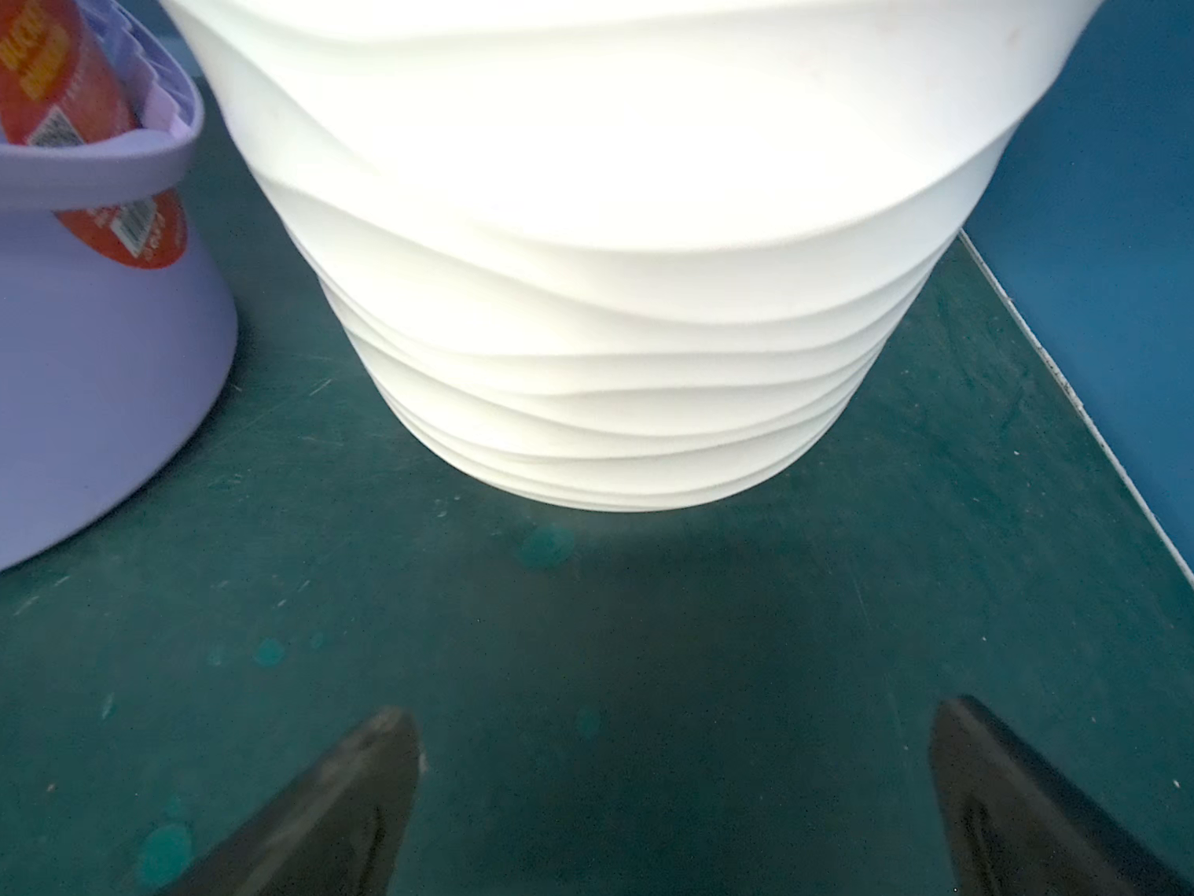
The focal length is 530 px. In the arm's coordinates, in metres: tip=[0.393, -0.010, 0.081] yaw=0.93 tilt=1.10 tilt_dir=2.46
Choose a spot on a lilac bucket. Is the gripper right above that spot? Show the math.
Lilac bucket: at (60, 352)
Spot straight below the gripper: (647, 793)
Offset right in the image ~ -0.171 m
Offset up in the image ~ 0.090 m
Image right, in the arm's axes = (cos(yaw), sin(yaw)) = (cos(0.93), sin(0.93)) = (0.598, 0.802)
Image up, in the arm's axes = (-sin(yaw), cos(yaw)) = (-0.802, 0.598)
Move = offset right * image right + offset up * image up = -0.171 * (0.598, 0.802) + 0.090 * (-0.802, 0.598) = (-0.174, -0.083) m
Goal = tip + move = (0.393, -0.010) + (-0.174, -0.083) = (0.219, -0.093) m
Length of the move = sqrt((-0.174)**2 + (-0.083)**2) = 0.193 m
Lined up (within 0.02 m)? 0.193 >= 0.02, so no
